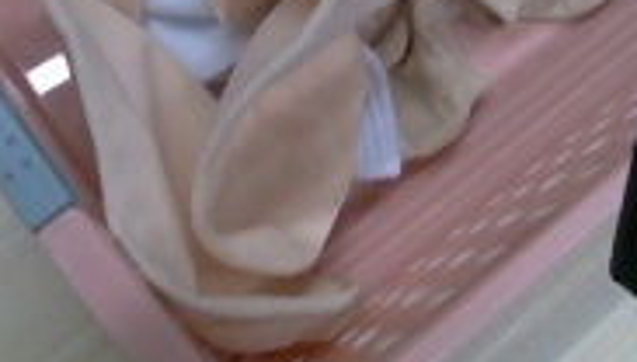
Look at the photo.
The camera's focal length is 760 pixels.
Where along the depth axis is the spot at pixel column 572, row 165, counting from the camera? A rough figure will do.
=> 20 centimeters.
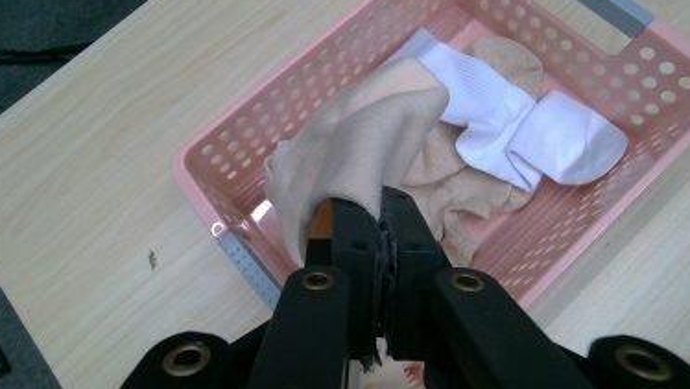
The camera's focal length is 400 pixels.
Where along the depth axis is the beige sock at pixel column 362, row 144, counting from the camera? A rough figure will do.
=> 12 centimeters.
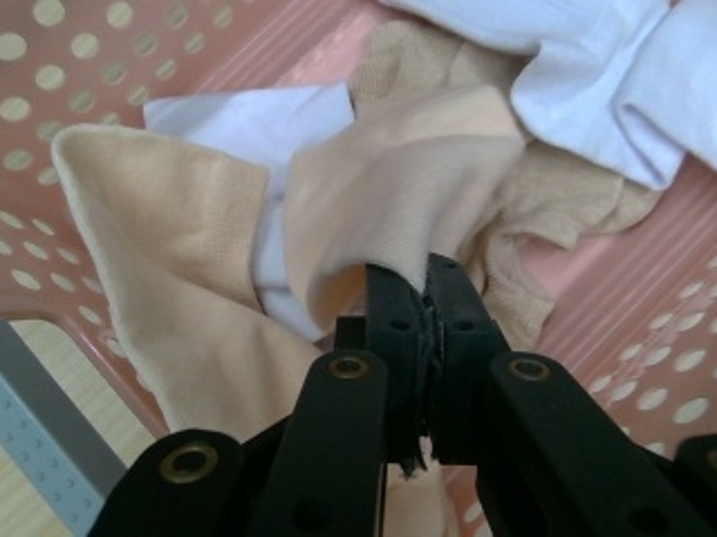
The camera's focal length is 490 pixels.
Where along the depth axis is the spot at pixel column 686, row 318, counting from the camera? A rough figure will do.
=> 15 centimeters.
